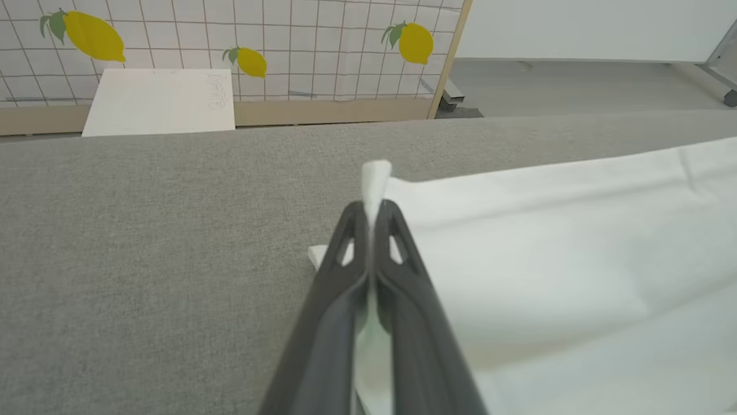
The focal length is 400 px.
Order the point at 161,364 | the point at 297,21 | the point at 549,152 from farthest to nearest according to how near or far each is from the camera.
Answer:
1. the point at 297,21
2. the point at 549,152
3. the point at 161,364

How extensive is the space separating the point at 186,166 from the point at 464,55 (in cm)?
97.4

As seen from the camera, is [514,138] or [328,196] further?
[514,138]

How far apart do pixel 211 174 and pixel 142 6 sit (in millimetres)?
534

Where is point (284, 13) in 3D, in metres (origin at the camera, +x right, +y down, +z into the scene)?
(-0.152, -0.352, 0.696)

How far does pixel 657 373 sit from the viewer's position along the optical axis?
224 mm

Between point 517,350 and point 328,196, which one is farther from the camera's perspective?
point 328,196

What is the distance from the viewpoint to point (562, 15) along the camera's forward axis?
106.9 centimetres

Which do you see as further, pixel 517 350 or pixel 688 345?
pixel 688 345

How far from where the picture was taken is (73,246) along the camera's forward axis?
0.717 feet

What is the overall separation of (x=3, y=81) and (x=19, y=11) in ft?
0.482

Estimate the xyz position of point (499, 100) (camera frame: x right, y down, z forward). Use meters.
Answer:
(0.376, -0.309, 1.138)

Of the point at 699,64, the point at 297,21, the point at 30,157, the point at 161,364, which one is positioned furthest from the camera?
the point at 699,64

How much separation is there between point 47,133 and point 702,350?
995mm

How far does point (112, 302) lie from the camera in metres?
0.200

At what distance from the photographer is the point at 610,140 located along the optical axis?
1.257 ft

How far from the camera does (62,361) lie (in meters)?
0.177

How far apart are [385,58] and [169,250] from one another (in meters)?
0.701

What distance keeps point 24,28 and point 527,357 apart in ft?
2.721

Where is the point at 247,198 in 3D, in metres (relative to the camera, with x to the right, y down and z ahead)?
(-0.080, -0.006, 0.261)

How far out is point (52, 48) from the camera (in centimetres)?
63.0

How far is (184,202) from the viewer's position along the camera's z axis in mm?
251

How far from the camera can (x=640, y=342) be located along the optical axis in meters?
0.233
